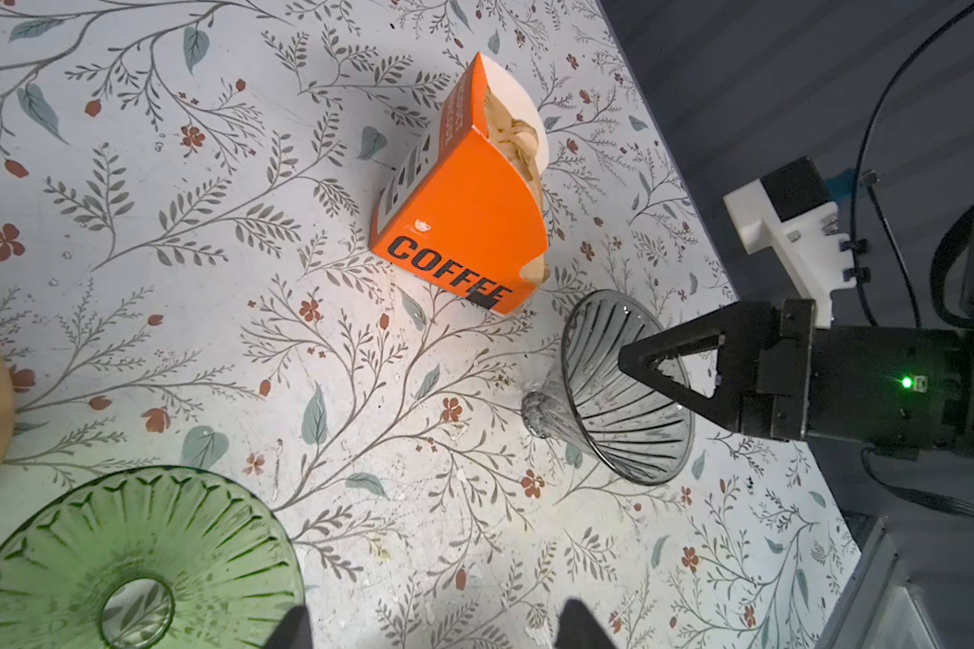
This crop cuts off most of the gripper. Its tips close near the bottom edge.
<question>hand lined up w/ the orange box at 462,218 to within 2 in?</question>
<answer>Yes.</answer>
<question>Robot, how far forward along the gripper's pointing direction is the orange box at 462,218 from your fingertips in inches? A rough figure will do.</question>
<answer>9 in.</answer>
